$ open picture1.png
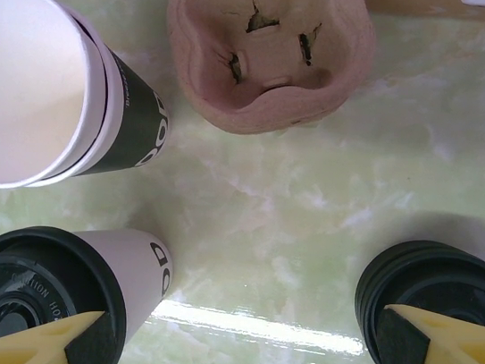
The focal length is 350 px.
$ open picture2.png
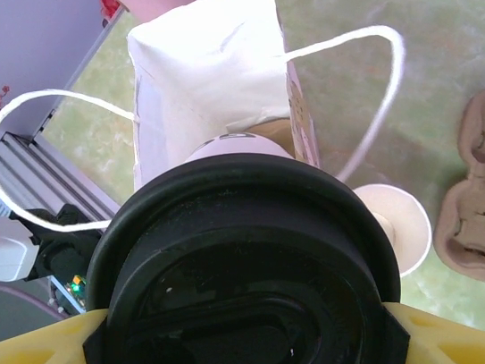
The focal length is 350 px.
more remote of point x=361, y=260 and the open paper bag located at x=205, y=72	The open paper bag located at x=205, y=72.
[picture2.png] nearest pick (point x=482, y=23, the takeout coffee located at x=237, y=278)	The takeout coffee located at x=237, y=278.
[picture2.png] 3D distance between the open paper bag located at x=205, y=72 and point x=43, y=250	28.7 cm.
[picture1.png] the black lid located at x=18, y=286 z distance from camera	15.1 cm.
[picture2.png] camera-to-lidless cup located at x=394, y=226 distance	34.8 cm.
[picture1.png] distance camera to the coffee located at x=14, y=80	17.2 cm.
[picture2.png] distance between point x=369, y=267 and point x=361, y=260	1.7 cm.
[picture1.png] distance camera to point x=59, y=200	28.3 cm.
